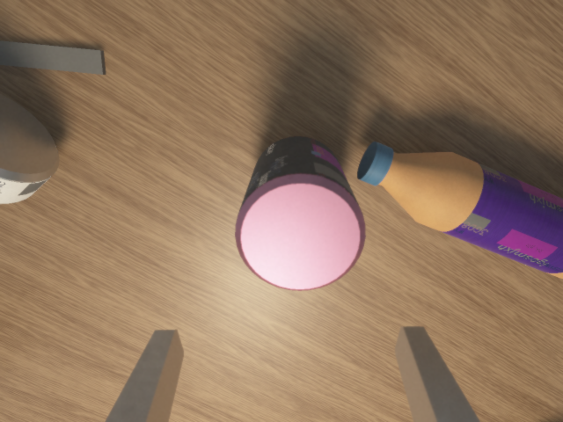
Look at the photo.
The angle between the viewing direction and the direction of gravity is 23 deg.
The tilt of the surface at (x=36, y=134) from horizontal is 90 deg.
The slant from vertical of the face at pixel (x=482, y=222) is 79 deg.
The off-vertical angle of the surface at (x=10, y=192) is 28 deg.
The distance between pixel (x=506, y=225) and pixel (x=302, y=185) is 16.1cm.
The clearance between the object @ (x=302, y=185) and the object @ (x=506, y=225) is 0.9cm.
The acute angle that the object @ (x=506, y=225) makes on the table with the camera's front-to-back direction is 72 deg.
